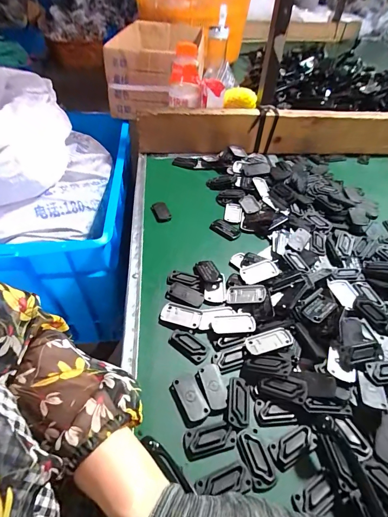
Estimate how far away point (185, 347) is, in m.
0.366
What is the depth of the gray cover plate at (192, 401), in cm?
32.4
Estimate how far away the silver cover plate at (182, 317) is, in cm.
39.4
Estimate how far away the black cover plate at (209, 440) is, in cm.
30.0
